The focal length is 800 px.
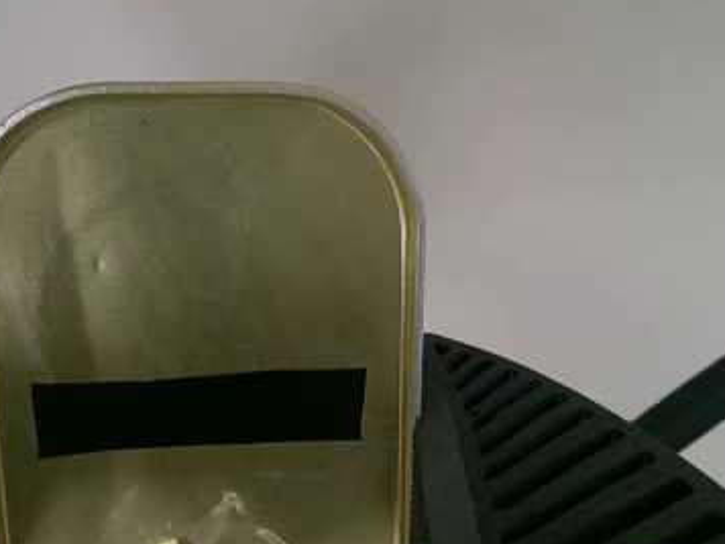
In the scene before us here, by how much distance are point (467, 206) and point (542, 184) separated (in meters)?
0.026

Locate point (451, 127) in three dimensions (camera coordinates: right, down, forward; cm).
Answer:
(2.8, -4.6, 26.4)

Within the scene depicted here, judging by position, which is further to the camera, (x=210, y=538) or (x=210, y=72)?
(x=210, y=72)

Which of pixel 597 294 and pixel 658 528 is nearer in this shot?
pixel 658 528

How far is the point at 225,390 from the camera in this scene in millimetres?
98

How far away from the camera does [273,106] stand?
9.5 cm

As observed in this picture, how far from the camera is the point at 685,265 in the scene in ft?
0.928

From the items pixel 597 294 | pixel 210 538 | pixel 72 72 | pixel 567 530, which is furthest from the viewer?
pixel 597 294

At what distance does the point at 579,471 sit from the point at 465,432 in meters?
0.014

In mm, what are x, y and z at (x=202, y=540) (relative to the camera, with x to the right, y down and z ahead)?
(-20, 34, 99)

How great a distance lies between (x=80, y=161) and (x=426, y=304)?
0.600 feet

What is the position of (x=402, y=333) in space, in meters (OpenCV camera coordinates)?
(0.005, 0.008, 0.101)

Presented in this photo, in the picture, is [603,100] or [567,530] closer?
[567,530]

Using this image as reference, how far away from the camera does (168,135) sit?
0.306 ft

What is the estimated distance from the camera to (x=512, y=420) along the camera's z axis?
0.097 metres

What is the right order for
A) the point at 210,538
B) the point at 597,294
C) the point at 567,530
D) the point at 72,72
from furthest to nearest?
the point at 597,294 > the point at 72,72 > the point at 210,538 > the point at 567,530

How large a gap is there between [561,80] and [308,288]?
0.196 metres

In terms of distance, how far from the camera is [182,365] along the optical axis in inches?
3.80

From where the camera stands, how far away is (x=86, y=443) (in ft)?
0.312

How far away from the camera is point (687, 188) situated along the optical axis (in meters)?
0.281

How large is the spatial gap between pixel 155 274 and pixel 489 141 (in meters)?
0.188

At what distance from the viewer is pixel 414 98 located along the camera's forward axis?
26.1cm
